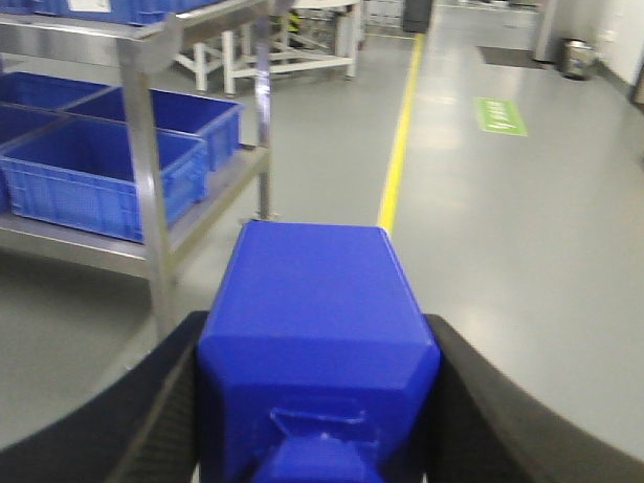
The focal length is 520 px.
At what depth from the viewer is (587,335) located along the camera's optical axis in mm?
1681

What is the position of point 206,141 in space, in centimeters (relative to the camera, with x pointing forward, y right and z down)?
(145.1, -32.2, -28.0)

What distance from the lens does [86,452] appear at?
6.8 cm

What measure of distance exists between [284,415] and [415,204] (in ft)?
7.57

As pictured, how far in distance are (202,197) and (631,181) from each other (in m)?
2.31

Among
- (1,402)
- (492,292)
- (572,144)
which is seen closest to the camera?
(1,402)

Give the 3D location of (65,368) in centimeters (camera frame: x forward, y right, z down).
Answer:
(142.7, -69.1, 34.1)

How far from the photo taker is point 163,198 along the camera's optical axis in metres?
1.23

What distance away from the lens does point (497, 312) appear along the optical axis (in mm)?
1751

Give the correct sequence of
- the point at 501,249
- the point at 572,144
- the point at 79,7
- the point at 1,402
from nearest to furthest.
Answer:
the point at 79,7 < the point at 1,402 < the point at 501,249 < the point at 572,144

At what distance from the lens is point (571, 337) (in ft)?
5.49

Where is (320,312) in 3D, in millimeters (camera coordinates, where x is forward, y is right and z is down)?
(118, 0, 16)

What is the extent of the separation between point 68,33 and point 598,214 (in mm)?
2253

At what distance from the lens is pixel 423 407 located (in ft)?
0.34

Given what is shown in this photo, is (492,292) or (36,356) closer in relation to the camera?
(36,356)

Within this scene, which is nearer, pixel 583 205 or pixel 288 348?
pixel 288 348

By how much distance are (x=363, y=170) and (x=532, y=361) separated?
4.408ft

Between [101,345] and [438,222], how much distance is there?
1393 millimetres

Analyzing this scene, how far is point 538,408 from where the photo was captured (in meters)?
0.09

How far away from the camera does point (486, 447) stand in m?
0.08

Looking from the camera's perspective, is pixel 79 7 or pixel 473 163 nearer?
pixel 79 7

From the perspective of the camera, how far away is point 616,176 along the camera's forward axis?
275.0 cm

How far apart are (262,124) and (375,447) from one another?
1.68m
